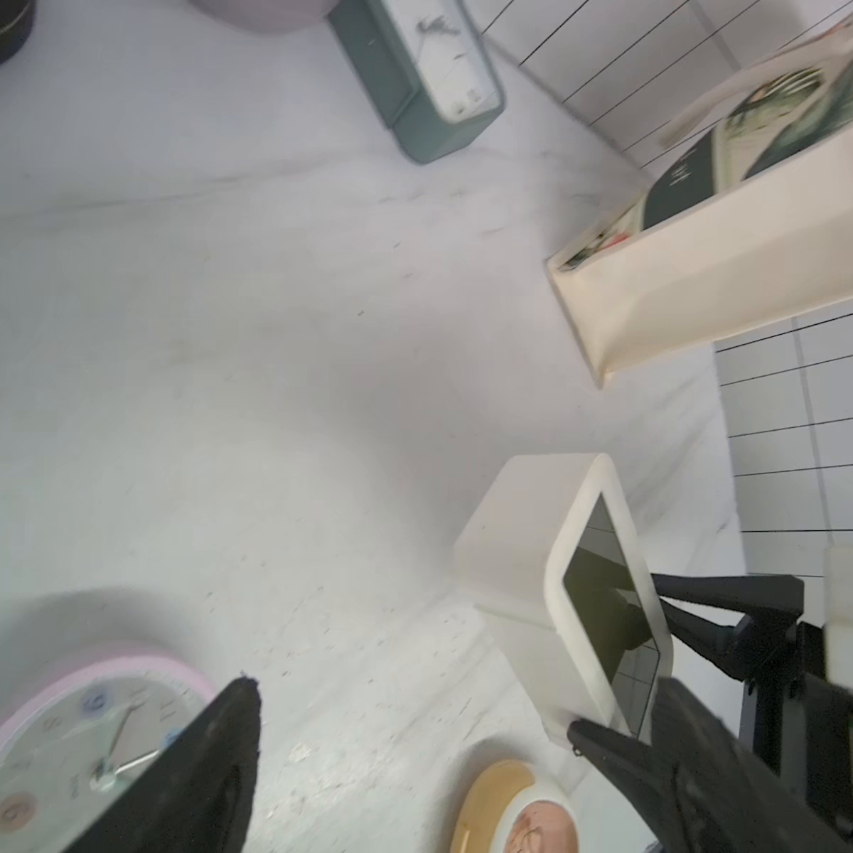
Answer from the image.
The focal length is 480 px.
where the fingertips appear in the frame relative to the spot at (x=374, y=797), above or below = Above
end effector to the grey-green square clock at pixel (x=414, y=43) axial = 14 inches
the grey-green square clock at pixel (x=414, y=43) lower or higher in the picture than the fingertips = Higher
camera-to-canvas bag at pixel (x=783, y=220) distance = 14 inches
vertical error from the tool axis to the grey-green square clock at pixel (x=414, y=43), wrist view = 6 inches up
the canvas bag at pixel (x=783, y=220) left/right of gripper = Right
